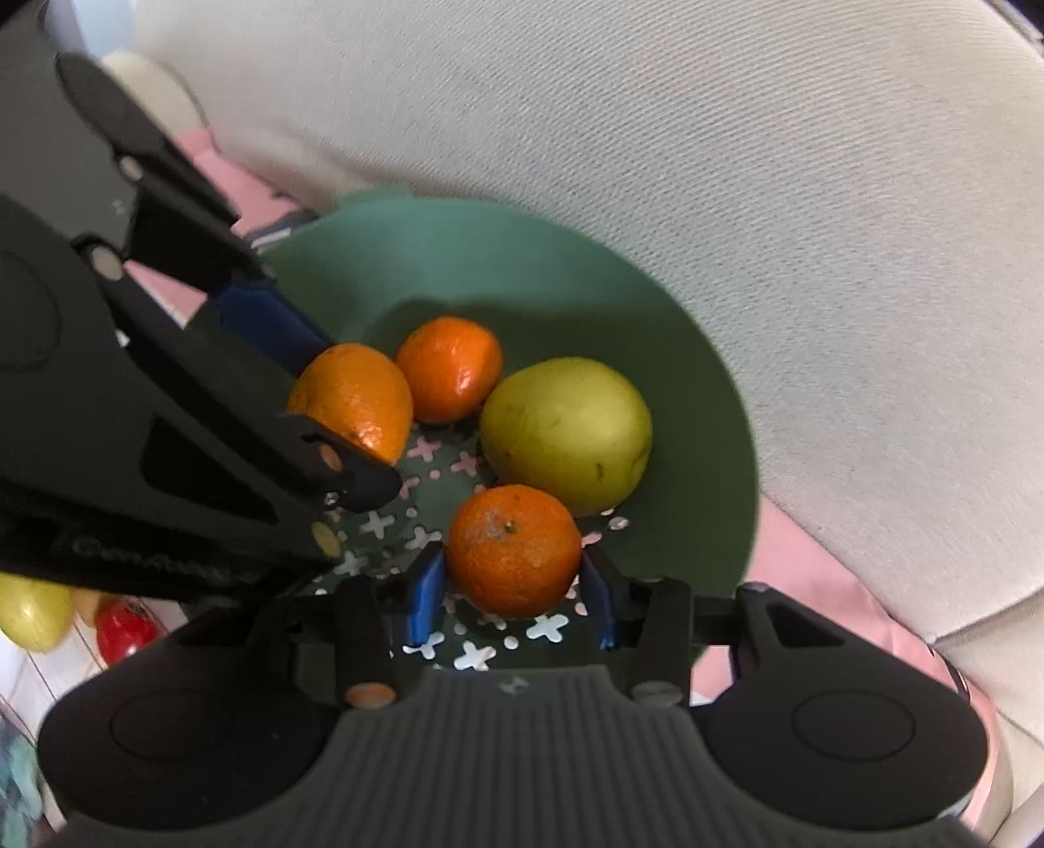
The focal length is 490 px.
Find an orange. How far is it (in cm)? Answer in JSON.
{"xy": [513, 552], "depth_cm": 12.2}
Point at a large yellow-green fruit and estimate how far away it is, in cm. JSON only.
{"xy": [567, 428], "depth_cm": 16.2}
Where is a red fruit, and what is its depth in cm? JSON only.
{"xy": [124, 625], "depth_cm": 14.2}
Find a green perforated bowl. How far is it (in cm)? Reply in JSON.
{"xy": [393, 260], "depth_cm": 18.6}
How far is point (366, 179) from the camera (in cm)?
24.2
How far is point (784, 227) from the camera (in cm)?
15.4
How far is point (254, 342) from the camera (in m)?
0.13
